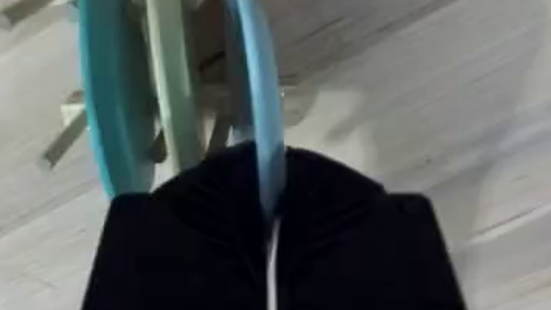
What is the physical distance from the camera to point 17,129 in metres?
0.318

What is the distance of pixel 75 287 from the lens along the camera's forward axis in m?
0.370

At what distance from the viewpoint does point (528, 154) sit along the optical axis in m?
0.320

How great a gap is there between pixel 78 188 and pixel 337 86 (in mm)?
163

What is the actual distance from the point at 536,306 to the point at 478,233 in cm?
7.1

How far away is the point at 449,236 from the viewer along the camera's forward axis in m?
0.347

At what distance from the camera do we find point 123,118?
0.683 ft

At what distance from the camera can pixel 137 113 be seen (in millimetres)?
215

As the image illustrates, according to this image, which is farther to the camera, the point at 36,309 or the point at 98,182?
the point at 36,309

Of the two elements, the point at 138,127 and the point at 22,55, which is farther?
the point at 22,55

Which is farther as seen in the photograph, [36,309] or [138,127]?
[36,309]

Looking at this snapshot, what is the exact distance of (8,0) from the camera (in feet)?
0.932

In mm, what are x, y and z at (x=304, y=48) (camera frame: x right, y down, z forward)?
(15, -56, 294)

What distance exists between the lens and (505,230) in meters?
0.344

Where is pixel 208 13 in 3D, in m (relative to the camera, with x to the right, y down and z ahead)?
(-0.034, -0.072, 0.282)

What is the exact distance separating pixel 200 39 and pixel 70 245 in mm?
161

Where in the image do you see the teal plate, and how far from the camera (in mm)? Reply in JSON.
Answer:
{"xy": [107, 70], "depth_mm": 200}

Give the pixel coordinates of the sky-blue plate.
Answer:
(252, 70)
